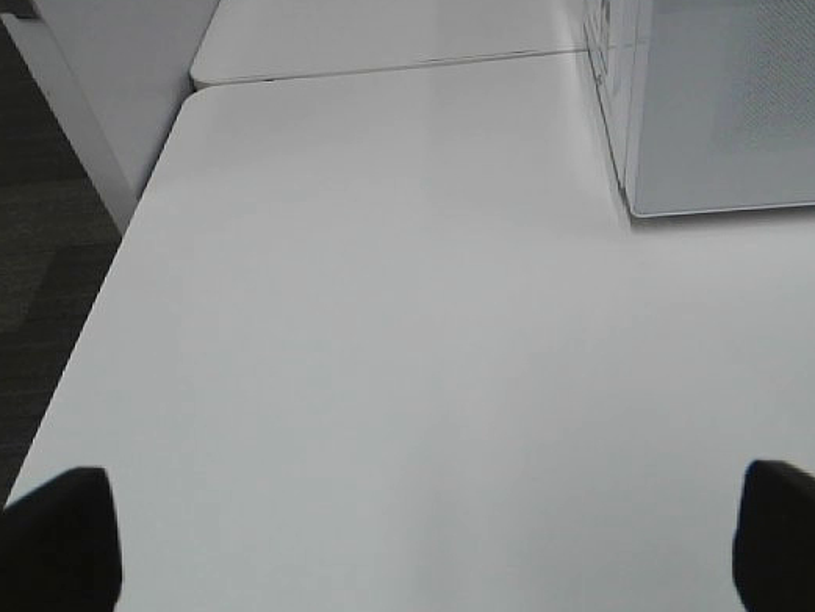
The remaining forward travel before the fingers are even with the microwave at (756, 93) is 35 cm.
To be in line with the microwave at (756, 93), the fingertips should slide 19 cm right.
